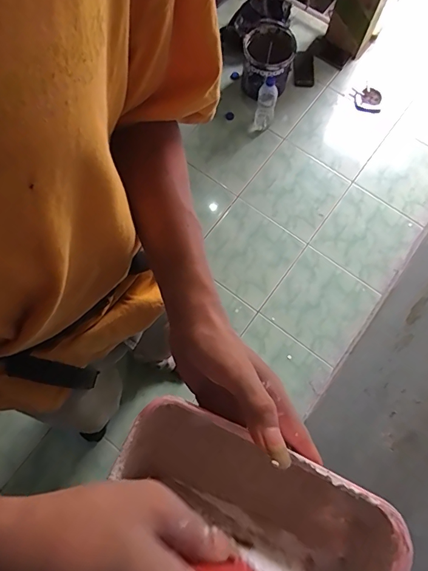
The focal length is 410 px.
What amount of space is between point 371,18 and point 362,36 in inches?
2.93

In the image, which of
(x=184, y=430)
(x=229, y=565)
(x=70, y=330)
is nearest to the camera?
(x=229, y=565)

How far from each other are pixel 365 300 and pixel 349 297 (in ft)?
0.17

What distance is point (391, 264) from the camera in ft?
4.59

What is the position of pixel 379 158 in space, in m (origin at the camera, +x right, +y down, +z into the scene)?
(0.623, -0.482, 1.517)

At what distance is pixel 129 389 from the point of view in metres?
1.29

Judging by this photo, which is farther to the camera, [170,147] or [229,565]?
[170,147]

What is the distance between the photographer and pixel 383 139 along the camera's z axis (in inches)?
58.95

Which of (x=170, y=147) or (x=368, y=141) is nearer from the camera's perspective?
(x=170, y=147)

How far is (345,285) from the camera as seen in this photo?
1.37 metres

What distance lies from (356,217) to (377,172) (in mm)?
203

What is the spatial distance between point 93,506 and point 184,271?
18.2 centimetres

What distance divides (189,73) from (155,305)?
0.788 ft

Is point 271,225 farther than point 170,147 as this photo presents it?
Yes

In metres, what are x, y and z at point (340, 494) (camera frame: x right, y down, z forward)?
(0.096, 0.158, 0.322)

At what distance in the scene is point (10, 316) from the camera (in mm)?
288

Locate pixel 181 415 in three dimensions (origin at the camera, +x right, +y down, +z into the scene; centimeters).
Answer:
(-2.8, 11.2, 36.0)

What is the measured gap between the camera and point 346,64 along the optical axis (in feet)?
5.12

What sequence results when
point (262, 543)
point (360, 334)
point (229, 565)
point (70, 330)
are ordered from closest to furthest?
point (229, 565), point (262, 543), point (70, 330), point (360, 334)

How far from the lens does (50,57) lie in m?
0.17

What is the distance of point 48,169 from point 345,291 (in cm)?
126.2

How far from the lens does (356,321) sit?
137.7 cm

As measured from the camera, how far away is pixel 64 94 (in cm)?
18.7
